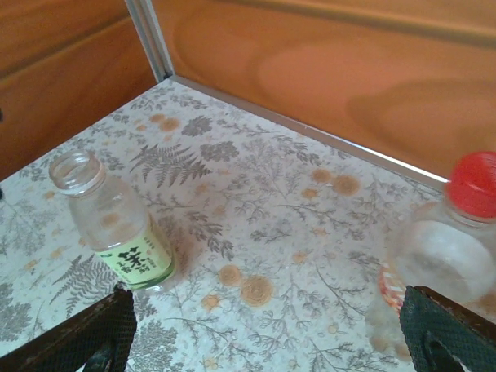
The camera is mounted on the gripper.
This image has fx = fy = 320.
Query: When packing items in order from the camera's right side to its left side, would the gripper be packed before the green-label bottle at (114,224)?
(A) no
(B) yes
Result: B
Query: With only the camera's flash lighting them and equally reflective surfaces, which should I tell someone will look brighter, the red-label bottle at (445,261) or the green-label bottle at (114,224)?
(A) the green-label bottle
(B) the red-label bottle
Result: B
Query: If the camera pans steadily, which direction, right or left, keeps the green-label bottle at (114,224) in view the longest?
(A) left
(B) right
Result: A
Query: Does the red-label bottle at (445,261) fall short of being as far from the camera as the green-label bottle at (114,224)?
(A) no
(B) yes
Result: B
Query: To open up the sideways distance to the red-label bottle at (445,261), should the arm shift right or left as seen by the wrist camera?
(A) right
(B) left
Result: B
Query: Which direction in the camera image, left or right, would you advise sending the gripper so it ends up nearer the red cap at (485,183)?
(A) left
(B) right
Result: B
